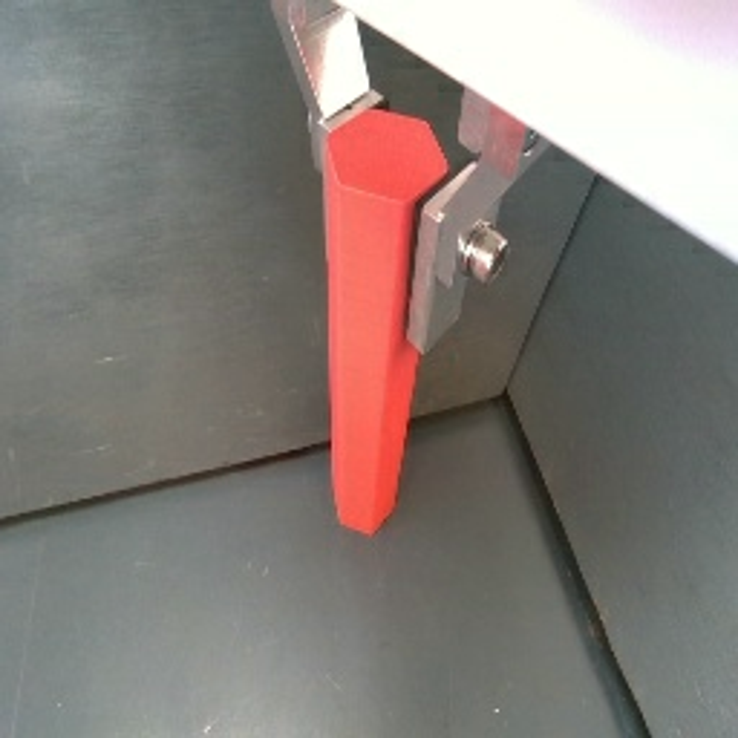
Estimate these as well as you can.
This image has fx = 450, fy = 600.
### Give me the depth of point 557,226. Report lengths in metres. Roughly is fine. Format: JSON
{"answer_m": 0.25}

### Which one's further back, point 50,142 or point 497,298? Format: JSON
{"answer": "point 497,298"}

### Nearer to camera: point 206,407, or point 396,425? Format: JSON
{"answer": "point 396,425"}

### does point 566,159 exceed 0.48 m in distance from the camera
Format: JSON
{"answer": false}

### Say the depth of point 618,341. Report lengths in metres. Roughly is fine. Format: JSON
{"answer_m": 0.22}

